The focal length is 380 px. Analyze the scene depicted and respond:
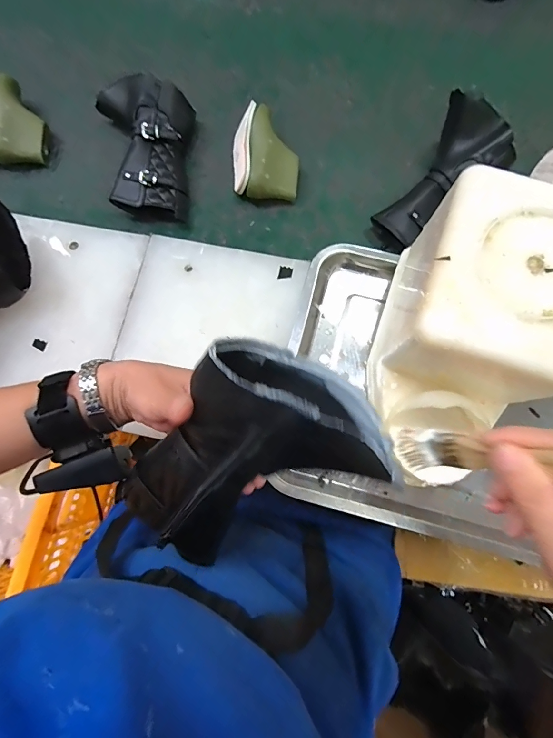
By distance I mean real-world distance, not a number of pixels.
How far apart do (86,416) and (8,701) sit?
18.2 centimetres

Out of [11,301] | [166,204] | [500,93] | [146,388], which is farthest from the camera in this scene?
[500,93]

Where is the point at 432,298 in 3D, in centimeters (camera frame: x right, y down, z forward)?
(11.2, -5.0, 27.4)

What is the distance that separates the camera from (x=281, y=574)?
0.36 metres

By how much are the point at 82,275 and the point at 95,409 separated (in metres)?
0.25

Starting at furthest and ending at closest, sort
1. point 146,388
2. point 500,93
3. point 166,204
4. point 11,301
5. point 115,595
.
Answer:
point 500,93, point 166,204, point 11,301, point 146,388, point 115,595

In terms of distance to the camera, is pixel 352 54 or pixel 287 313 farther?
pixel 352 54

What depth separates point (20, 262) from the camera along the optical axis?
46.2cm

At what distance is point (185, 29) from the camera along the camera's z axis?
61.1 cm

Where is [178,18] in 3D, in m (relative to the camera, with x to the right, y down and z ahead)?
(-0.162, -0.579, 0.631)

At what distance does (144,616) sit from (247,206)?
1.632ft

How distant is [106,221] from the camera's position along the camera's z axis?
0.54 meters

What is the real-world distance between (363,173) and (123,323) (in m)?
0.40

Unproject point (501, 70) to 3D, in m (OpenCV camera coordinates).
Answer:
(0.351, -0.465, 0.595)

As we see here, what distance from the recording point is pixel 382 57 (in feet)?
1.96

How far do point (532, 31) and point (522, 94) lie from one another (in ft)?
0.46

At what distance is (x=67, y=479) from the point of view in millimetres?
309

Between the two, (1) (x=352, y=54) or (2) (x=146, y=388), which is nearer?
(2) (x=146, y=388)

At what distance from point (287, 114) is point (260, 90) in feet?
0.19

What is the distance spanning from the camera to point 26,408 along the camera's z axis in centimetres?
28.6

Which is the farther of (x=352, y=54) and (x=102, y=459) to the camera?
(x=352, y=54)

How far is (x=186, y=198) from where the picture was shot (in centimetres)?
53.7

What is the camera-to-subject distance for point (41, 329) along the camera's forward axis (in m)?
0.45
